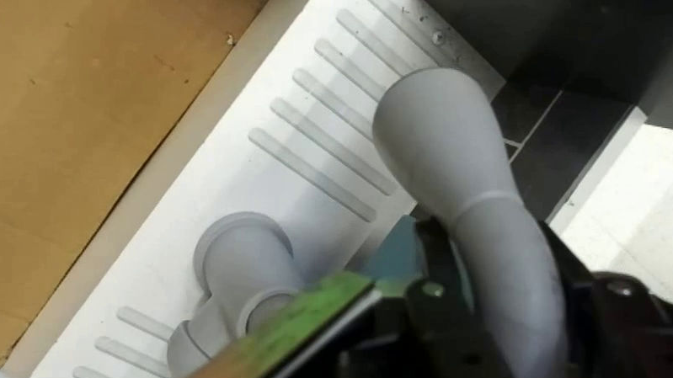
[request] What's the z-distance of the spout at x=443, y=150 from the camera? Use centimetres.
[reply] Around 16.4 centimetres.
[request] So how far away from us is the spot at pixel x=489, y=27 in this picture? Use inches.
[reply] Around 10.7 inches.
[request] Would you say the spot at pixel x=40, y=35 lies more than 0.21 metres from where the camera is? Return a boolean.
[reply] True
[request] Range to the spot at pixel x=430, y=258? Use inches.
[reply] Around 5.5 inches.
